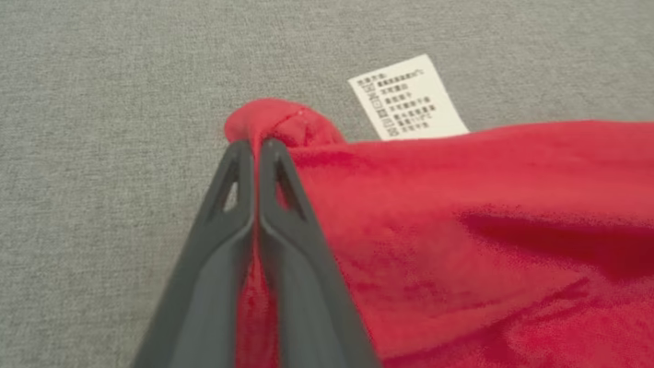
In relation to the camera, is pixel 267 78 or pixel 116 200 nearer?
pixel 116 200

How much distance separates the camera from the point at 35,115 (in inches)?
6.96

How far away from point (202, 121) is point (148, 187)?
0.131 ft

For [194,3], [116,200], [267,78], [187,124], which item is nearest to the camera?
[116,200]

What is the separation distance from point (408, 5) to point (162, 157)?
175 mm

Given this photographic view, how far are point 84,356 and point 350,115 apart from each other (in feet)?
0.448

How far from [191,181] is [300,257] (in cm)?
10.6

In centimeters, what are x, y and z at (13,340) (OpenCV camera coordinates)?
(-9.5, 4.9, 12.8)

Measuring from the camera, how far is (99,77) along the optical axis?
0.644 feet

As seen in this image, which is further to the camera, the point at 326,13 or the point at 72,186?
the point at 326,13

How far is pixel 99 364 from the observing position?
0.129 meters

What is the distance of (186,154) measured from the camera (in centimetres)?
17.6

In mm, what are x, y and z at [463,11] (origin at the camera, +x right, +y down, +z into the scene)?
(80, -101, 268)

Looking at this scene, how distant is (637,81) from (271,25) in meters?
0.185

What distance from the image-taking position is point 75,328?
13.3 cm

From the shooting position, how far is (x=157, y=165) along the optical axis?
0.561 ft

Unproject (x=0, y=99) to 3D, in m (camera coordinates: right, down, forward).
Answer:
(-0.149, -0.038, 0.180)

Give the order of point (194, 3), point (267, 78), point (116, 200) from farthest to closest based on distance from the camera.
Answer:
point (194, 3) → point (267, 78) → point (116, 200)

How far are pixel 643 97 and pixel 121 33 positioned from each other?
262 mm

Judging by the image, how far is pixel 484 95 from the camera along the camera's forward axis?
0.222 m

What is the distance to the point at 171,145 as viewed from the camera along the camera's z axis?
7.01 inches

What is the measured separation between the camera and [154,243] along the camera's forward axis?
153mm

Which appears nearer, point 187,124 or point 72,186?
point 72,186
